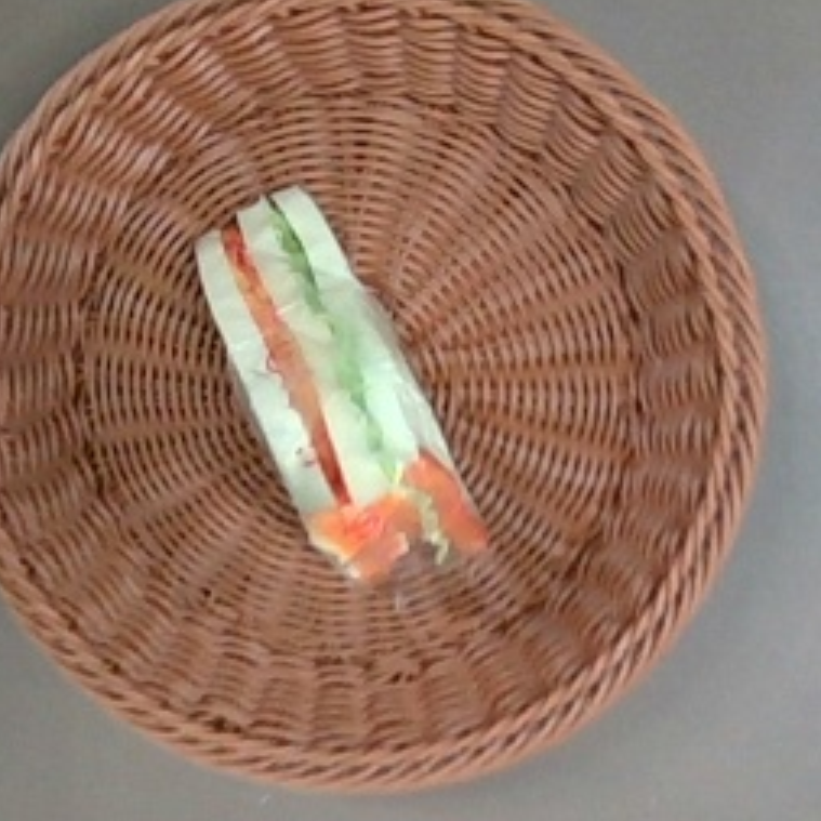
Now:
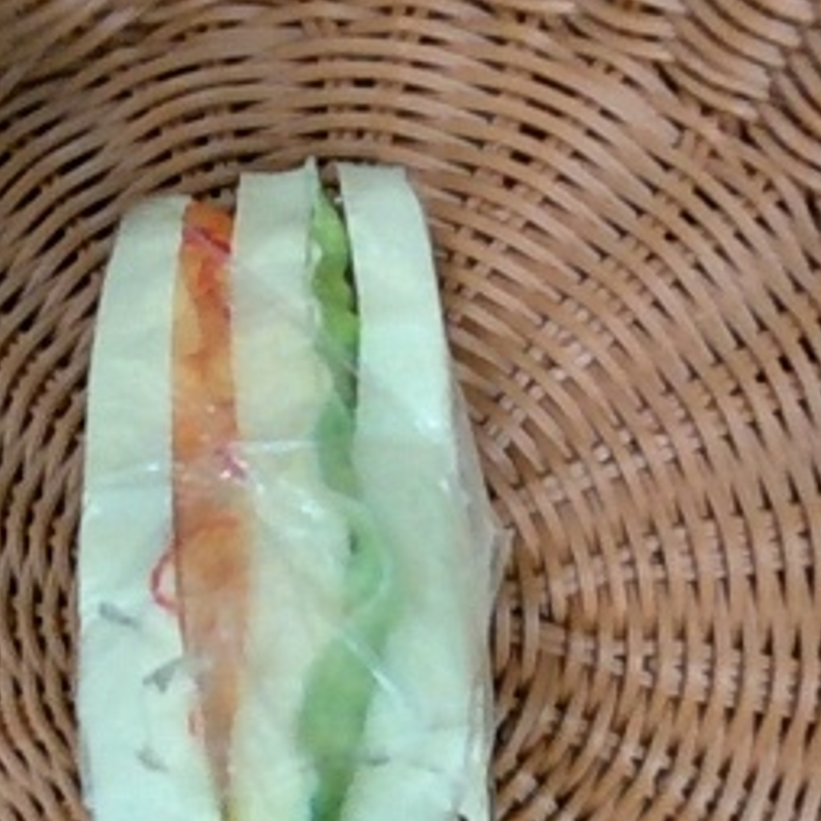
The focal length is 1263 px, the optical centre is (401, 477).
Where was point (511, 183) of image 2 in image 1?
[360, 169]
